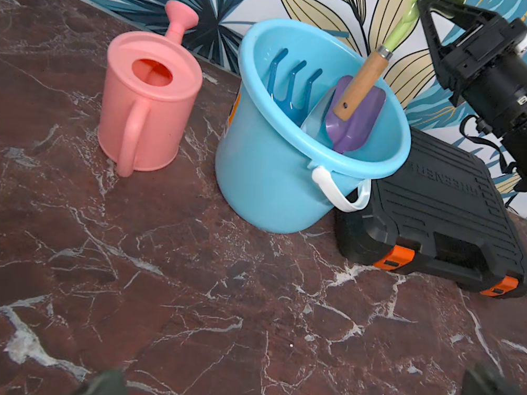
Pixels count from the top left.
<question>To keep a napkin apart from the purple scoop at (357, 117), which side of the photo, right or left, should it be placed on?</question>
<answer>left</answer>
<question>To push the purple scoop at (357, 117) toward the gripper, which side of it should your hand go on, left or right, as seen from the camera?</question>
<answer>right</answer>
